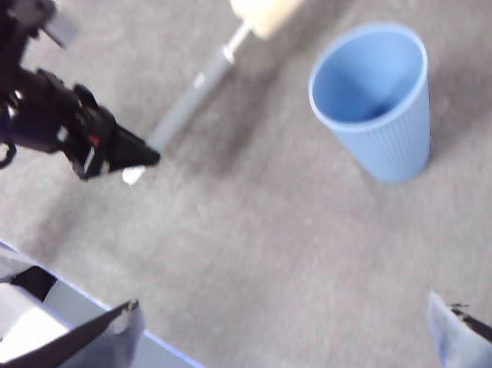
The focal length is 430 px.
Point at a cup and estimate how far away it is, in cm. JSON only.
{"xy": [373, 99], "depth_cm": 36.6}
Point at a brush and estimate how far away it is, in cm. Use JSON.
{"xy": [200, 86], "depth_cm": 52.6}
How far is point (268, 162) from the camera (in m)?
0.44
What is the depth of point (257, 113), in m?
0.47
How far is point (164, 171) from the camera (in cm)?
50.3
